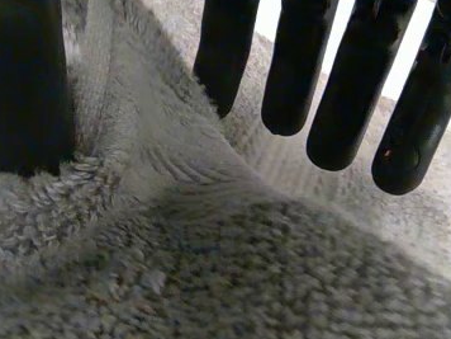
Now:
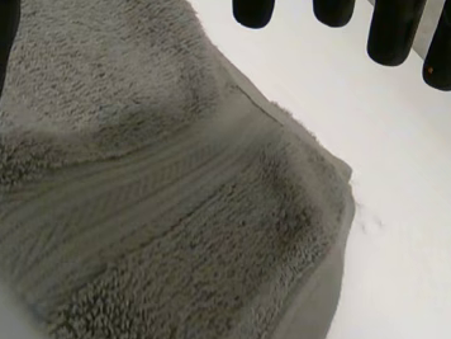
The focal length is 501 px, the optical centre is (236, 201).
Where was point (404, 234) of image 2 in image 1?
out of view
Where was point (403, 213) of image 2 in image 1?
out of view
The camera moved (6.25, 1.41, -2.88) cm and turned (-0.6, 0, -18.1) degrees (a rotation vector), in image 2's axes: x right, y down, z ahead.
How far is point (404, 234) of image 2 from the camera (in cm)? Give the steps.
In image 1: out of view, so can't triangulate
Depth: about 31.9 cm
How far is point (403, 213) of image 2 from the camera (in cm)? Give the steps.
In image 1: out of view, so can't triangulate
Depth: about 33.4 cm
